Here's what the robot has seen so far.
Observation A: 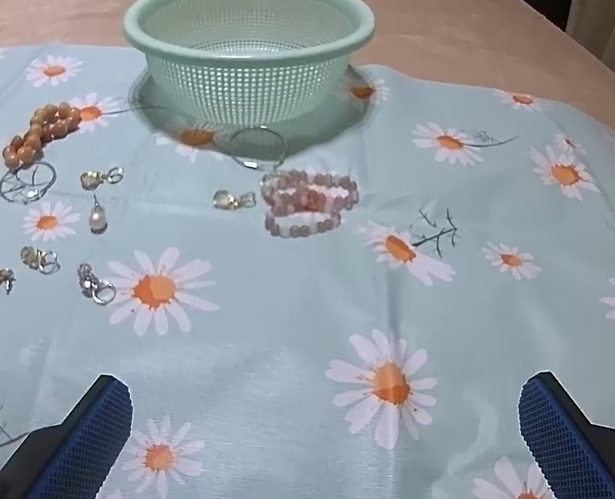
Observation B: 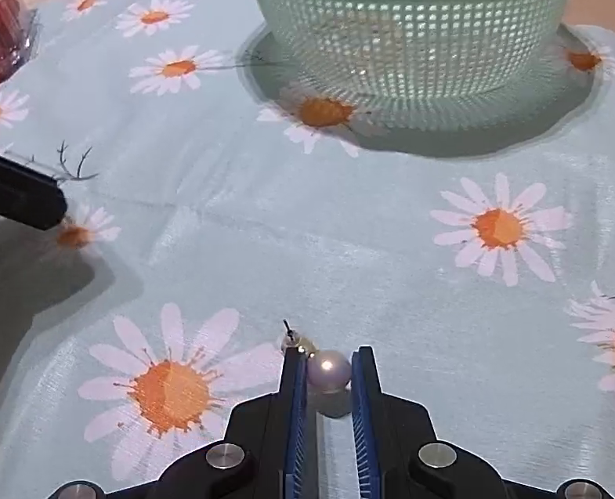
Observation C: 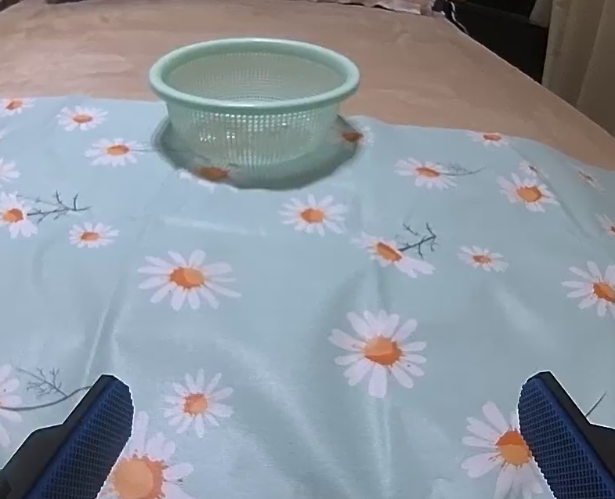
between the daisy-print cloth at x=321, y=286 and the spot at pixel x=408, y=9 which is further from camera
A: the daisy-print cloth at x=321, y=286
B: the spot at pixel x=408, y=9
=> B
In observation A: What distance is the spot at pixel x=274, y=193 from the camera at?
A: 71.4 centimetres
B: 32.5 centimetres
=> B
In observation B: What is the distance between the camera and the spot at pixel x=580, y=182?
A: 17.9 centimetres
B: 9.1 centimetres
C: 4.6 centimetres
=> A
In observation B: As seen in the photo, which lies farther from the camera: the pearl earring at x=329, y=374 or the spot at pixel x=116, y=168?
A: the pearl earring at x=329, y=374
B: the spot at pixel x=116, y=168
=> B
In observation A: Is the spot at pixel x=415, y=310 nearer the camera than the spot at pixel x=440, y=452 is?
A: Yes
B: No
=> B
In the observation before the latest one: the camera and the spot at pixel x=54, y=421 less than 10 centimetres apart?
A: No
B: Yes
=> A
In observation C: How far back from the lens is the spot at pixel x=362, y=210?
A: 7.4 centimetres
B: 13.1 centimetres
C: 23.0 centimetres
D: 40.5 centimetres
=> D
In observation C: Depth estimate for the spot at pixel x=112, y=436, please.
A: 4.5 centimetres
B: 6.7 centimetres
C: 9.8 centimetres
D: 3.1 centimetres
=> C
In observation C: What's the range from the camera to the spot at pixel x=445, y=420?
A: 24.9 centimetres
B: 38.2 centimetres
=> A
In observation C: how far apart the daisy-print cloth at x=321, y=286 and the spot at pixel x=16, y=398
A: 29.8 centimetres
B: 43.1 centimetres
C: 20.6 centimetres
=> C
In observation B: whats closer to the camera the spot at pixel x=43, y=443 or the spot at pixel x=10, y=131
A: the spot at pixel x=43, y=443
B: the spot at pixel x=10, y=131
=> A
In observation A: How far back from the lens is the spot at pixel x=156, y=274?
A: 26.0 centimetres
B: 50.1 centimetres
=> A
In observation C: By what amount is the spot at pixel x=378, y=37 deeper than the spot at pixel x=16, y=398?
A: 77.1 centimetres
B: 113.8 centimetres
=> A
